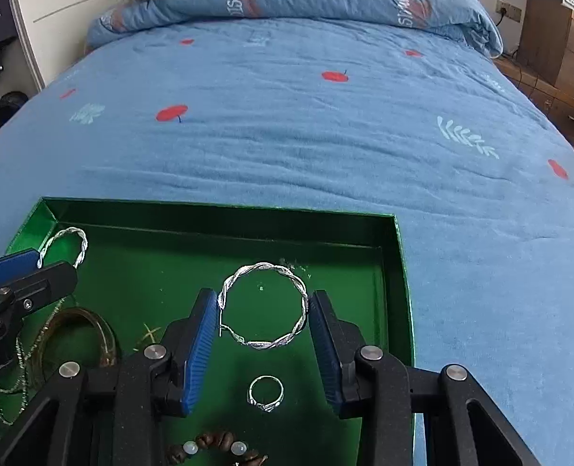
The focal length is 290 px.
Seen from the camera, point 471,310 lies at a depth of 6.8in.
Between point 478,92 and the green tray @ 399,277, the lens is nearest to the green tray @ 399,277.
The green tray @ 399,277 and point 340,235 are 2.1in apart.
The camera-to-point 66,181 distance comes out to 10.2in.
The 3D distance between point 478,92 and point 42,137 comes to 31.2in.
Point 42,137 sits 13.4in from the camera.
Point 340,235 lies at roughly 7.7in from the camera.
